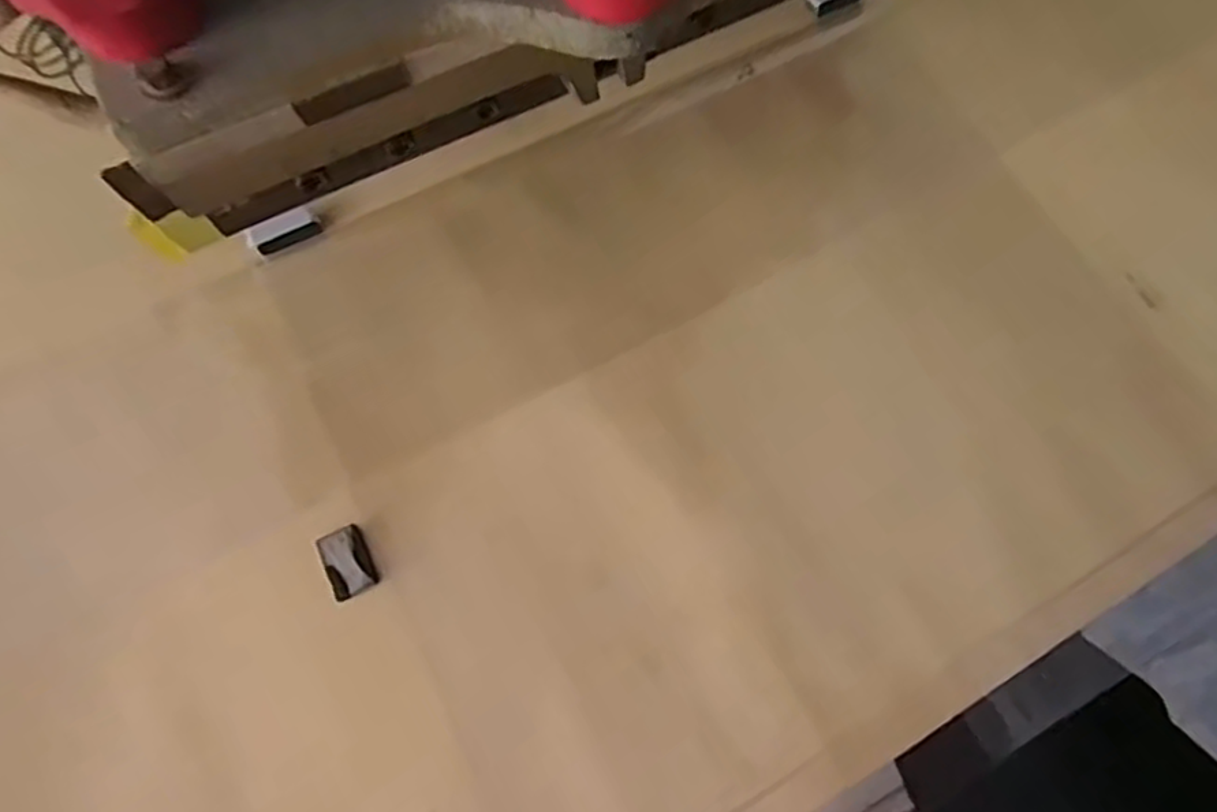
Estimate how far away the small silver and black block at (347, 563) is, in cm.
25.9
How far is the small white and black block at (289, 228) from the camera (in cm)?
30.6
